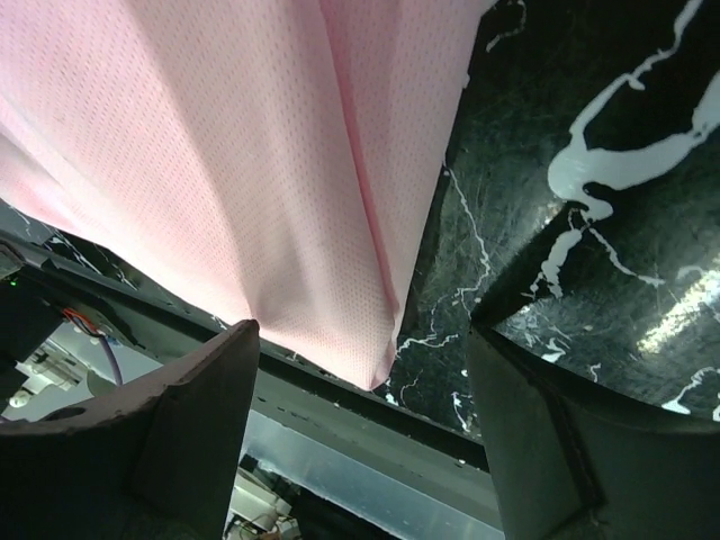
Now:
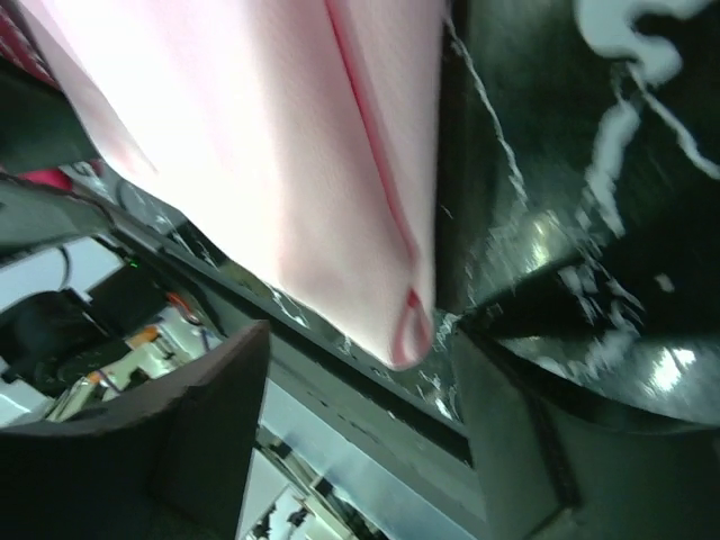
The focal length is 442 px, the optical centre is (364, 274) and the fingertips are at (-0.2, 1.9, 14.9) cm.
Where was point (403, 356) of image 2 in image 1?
[377, 380]
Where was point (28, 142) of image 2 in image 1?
out of view
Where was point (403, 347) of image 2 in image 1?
[377, 374]
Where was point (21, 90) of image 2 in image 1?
out of view
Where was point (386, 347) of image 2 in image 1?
[364, 376]
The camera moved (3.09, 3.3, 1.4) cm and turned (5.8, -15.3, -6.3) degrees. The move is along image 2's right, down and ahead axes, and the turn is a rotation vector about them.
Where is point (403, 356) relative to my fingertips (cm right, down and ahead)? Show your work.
Same point in image 1: (377, 380)
Lens distortion: small
With the camera's turn undone = (377, 380) rotated by (-5.8, 15.3, 6.3) degrees = (486, 442)
Parallax in y = 442 - 356 = 86 px
Pixels from centre = 442 - 274 = 168 px
Depth = (focal length * move down - pixels from centre * move ahead) / parallax = (442 * 3.3 - 168 * 1.4) / 86 = (1458.6 - 235.2) / 86 = 1223.4 / 86 = 14.2 cm
Right of the camera = (x - centre x) * depth / focal length = (403 - 364) * 14.2 / 442 = 1.3 cm
Down from the camera = (y - centre y) * depth / focal length = (356 - 274) * 14.2 / 442 = 2.6 cm
Offset = (right, down, depth) - fingertips = (1.3, 2.6, 14.2) - (-0.2, 1.9, 14.9) = (1.5, 0.7, -0.7) cm
Between the fingers? yes
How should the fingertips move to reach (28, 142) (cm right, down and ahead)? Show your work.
Same point in image 1: out of view, so can't triangulate
Depth by eye ~ 22.7 cm
Right of the camera ~ -17.5 cm
Down from the camera ~ -6.9 cm
Offset = (right, down, depth) - fingertips = (-17.5, -6.9, 22.7) - (-0.2, 1.9, 14.9) = (-17.3, -8.8, 7.8) cm
Between the fingers? no
